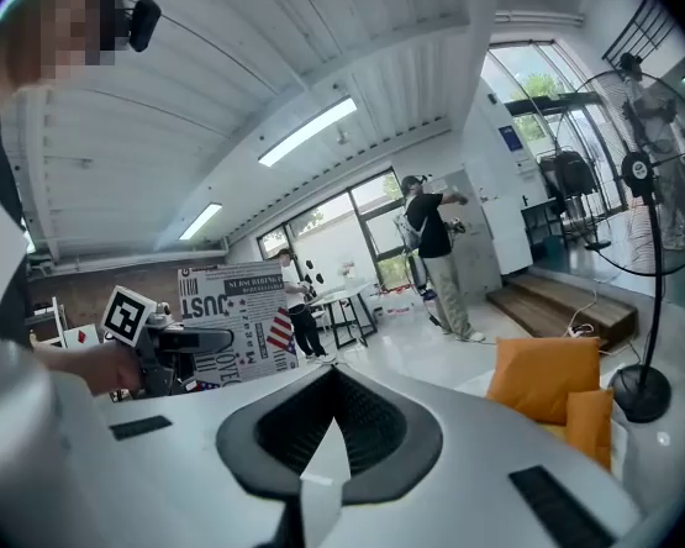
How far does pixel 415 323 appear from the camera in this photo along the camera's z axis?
8.665ft

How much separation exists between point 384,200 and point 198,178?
3.162 meters

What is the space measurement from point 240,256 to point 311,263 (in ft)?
6.533

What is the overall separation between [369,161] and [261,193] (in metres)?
2.118

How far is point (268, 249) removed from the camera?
4.540 meters

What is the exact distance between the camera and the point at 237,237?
434.3 cm

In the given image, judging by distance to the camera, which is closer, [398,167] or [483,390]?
[483,390]

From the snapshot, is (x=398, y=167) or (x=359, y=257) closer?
(x=398, y=167)

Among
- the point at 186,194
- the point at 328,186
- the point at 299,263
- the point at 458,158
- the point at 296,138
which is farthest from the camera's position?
the point at 299,263

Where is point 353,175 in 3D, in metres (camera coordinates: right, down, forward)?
(0.222, -1.865, 3.309)

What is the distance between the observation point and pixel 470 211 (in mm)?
2326

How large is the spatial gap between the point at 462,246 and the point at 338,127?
7.651 feet

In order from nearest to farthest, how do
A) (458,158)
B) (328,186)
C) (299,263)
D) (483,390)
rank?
(483,390)
(458,158)
(328,186)
(299,263)

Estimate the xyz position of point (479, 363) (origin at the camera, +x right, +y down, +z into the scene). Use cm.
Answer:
(117.8, 76.6, 132.5)

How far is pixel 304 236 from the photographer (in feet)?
13.821

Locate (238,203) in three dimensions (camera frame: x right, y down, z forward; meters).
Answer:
(-2.011, -1.386, 3.210)

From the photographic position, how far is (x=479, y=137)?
7.792 feet

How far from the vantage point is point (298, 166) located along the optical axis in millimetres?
2844

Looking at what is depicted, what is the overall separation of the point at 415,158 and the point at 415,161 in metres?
0.047

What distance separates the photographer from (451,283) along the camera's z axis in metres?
1.676

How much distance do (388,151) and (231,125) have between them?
253.1 centimetres

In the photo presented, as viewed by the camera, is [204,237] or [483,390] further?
[204,237]

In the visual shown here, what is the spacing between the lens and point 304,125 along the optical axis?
1.564 m
